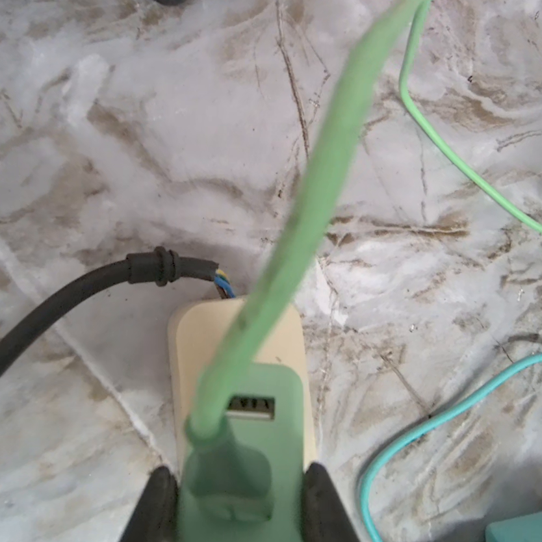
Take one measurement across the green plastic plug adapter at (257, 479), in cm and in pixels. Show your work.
Physical span ≈ 2.2 cm
Edges: (182, 479), (301, 480)
Span in pixels = √((301 - 182)² + (480 - 479)²) = 119 px
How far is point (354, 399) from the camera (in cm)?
19.0
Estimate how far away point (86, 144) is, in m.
0.175
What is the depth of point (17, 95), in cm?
17.1
